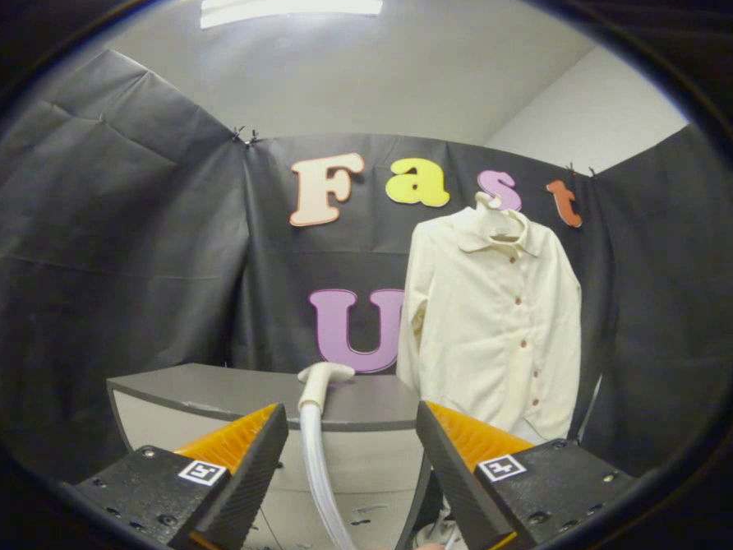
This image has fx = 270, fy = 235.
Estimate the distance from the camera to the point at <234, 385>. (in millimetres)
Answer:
About 403 mm from the camera.
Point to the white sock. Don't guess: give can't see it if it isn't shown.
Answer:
can't see it
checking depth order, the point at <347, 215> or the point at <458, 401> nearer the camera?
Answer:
The point at <458, 401>.
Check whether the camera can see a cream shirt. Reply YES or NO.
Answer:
YES
